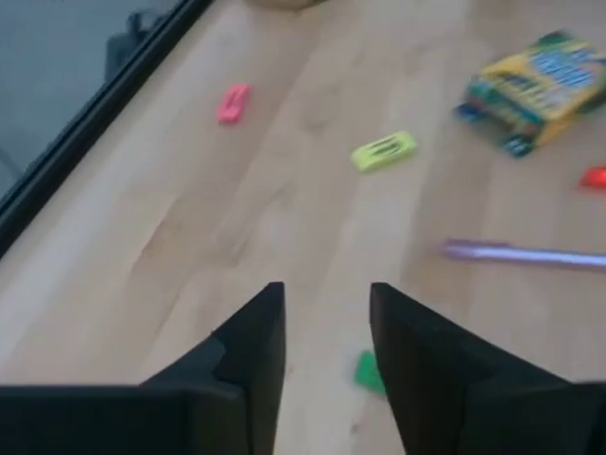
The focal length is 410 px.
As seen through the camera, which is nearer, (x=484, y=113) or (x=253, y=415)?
(x=253, y=415)

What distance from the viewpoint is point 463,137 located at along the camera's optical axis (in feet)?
1.114

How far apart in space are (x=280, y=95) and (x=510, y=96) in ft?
0.648

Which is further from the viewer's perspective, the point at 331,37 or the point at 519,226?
the point at 331,37

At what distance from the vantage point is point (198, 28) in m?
0.472

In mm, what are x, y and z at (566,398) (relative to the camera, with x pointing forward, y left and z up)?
(41, -26, -17)

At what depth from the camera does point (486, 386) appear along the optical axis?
0.057 meters

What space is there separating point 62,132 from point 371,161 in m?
0.280

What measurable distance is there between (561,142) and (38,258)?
423 mm

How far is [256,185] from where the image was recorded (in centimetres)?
33.4

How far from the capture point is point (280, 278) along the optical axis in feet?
0.933

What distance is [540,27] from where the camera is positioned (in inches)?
16.09

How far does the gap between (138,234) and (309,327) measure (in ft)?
0.513

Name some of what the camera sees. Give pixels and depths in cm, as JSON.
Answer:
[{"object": "green eraser", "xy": [368, 370], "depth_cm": 23.9}]

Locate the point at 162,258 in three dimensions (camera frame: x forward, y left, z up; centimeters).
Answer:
(30.3, 10.6, -2.3)

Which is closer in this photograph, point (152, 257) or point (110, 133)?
point (152, 257)

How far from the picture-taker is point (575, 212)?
290 mm

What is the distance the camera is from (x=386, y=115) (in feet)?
1.187
